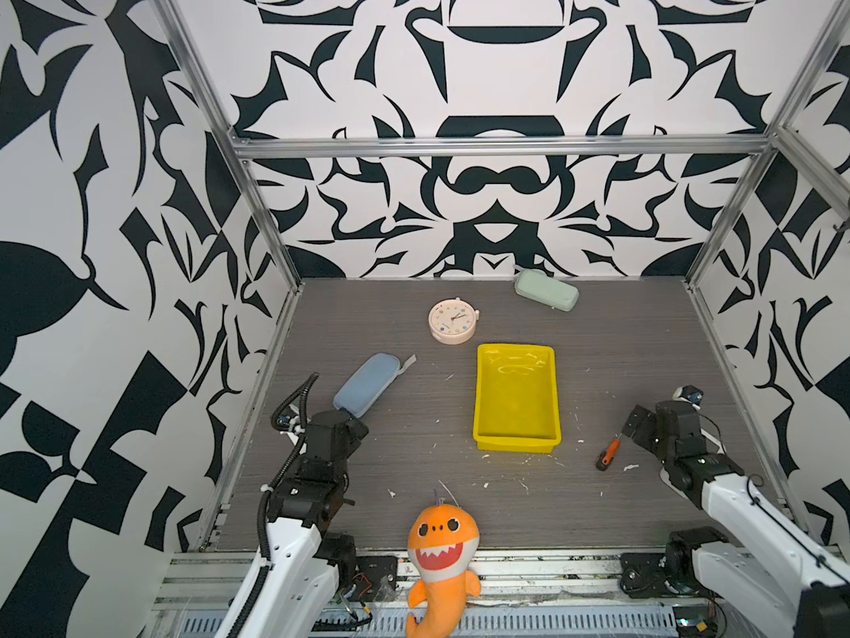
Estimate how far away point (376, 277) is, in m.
1.272
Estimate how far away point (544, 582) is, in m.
0.756
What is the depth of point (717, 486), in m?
0.579
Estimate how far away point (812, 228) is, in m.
0.846
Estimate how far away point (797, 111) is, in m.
0.879
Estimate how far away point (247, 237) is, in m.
1.051
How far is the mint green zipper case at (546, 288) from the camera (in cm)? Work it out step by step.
Endpoints: (515, 275), (577, 302)
Physical size ≈ 19.6 cm
Apparent size = √((577 − 515)² + (302 − 275)²) = 68 px
Focal length ≈ 420 px
Distance = focal length × physical size / apparent size = 420 × 19.6 / 68 = 121.1 cm
